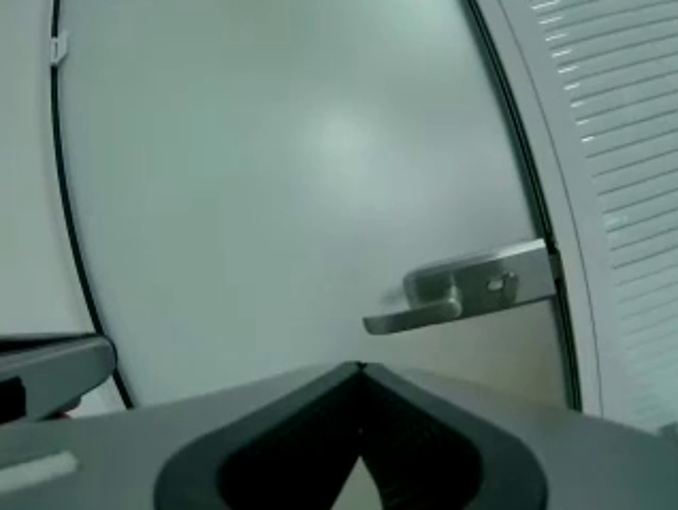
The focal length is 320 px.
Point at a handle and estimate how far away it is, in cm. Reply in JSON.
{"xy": [459, 289], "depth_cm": 35.2}
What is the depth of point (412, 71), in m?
0.37
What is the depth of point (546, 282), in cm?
32.0
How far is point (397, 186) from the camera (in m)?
0.39
